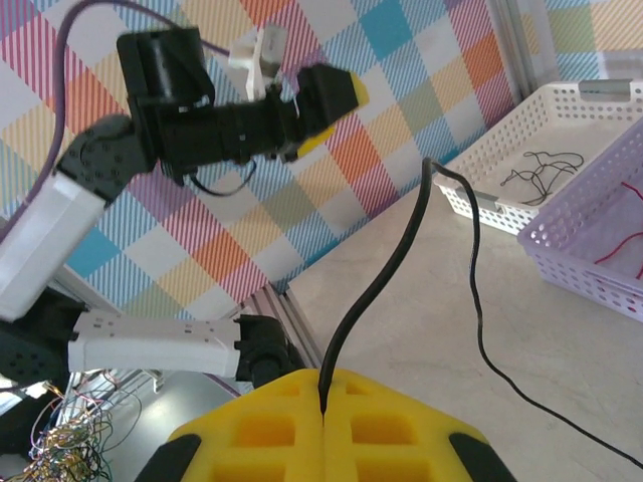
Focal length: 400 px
<question>Estimate, in the real 3D scene, the distance from the surface at x=331, y=33 to the surface at x=610, y=177. Answer in meters. Round it.</question>
<answer>0.51 m</answer>
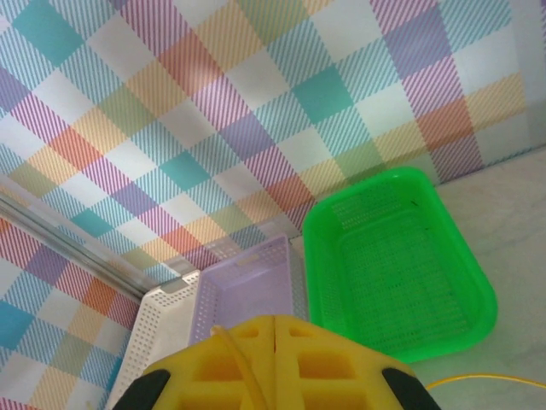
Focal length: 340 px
<question>Estimate, in the real 3D scene, the distance from the surface at x=485, y=115 to the surface at x=339, y=308. Answer in meters. Round it.</question>
<answer>0.46 m</answer>
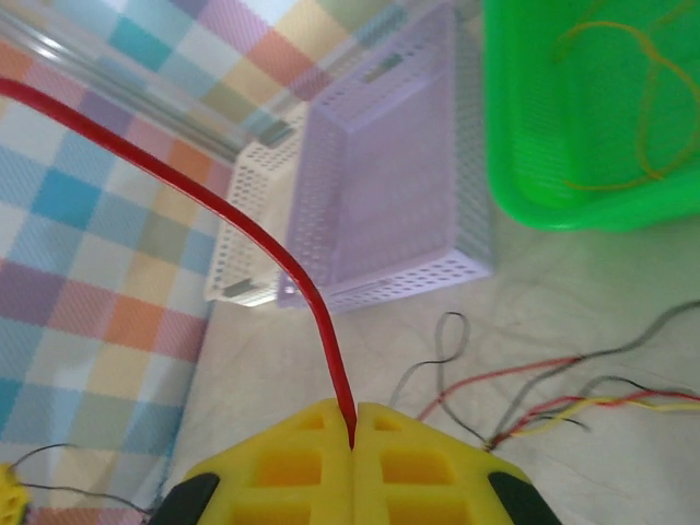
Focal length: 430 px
<question>Estimate, in the real 3D scene, the distance from the surface at x=483, y=473 to the surface at x=177, y=200. Answer in meters. Round it.</question>
<answer>0.92 m</answer>
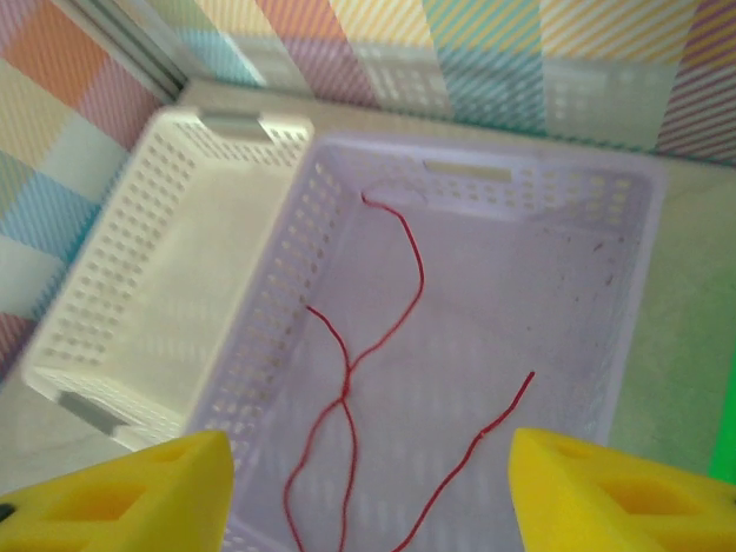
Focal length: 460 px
<question>Estimate, in the real 3D scene, the distance from the surface at x=634, y=437 to the surface at x=585, y=145. Answer in meters. Round it.</question>
<answer>0.24 m</answer>
